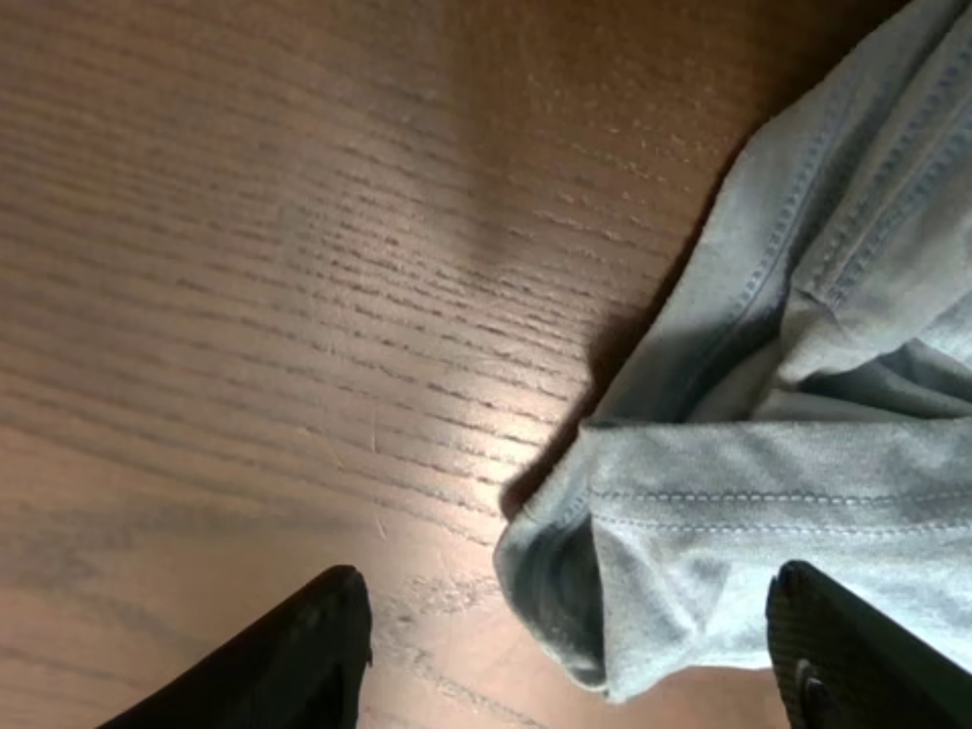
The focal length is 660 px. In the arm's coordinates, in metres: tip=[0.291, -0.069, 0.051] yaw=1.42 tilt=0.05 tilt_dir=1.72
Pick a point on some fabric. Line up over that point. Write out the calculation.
Fabric: at (904, 412)
Where the gripper would land: (555, 392)
Gap right in the image: about 0.072 m
Gap up in the image: about 0.004 m
Image right, in the arm's axes = (cos(yaw), sin(yaw)) = (cos(1.42), sin(1.42)) = (0.150, 0.989)
Image up, in the arm's axes = (-sin(yaw), cos(yaw)) = (-0.989, 0.150)
Move = gap right * image right + gap up * image up = 0.072 * (0.150, 0.989) + 0.004 * (-0.989, 0.150) = (0.007, 0.072) m
Target = tip + move = (0.291, -0.069) + (0.007, 0.072) = (0.298, 0.003) m
Distance to move = sqrt(0.007^2 + 0.072^2) = 0.072 m
Lined up before moving (within 0.02 m)? 0.072 >= 0.02, so no
